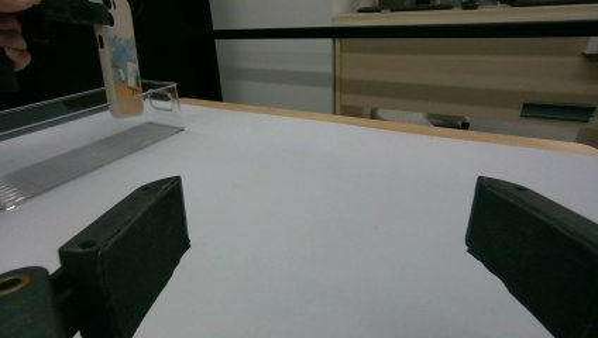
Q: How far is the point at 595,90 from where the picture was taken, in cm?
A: Roughly 110.5 cm from the viewpoint.
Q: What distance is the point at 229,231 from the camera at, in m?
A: About 0.258 m.
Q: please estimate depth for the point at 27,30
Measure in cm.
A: It's 33.6 cm away.
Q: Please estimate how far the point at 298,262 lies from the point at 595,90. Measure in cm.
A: I'd say 143.5 cm.
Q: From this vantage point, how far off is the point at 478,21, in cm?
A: 118.0 cm.
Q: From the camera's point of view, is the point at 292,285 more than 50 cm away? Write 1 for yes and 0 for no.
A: 0
